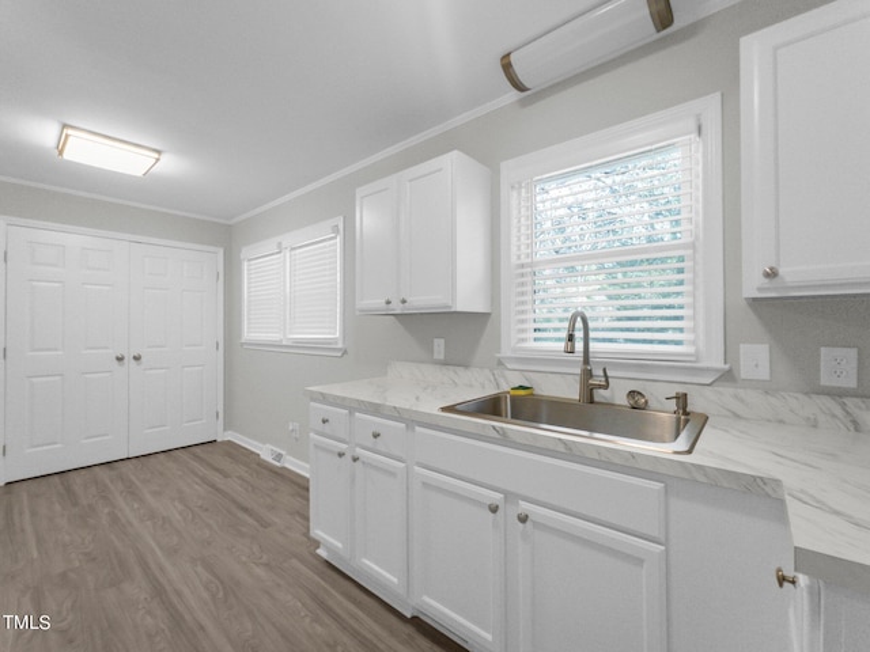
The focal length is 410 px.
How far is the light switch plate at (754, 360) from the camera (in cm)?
148.8
